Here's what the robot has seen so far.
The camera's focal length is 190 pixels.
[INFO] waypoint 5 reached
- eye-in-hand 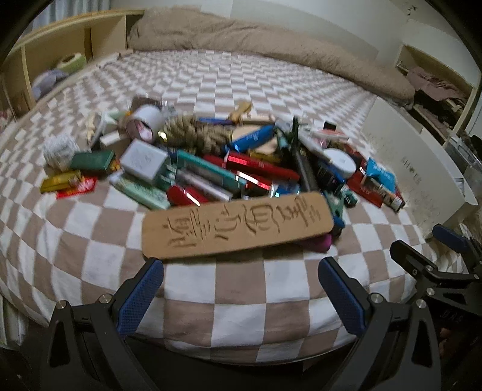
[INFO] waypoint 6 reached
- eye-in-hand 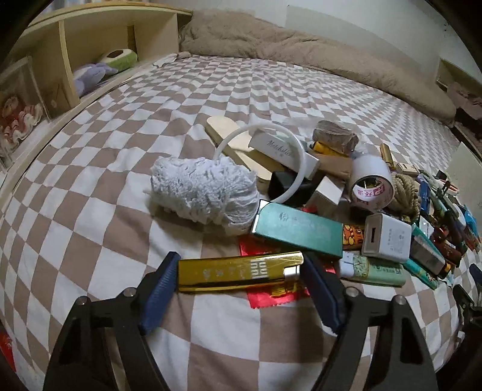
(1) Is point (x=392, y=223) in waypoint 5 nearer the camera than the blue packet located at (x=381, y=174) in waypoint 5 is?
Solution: yes
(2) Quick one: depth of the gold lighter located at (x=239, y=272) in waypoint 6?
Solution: 100 millimetres
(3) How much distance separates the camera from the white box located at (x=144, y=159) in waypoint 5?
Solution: 164 millimetres
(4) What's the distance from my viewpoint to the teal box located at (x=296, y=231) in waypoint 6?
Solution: 114 millimetres
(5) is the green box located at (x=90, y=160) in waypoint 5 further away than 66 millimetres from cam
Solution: yes
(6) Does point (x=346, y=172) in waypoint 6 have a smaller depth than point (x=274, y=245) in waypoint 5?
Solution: yes
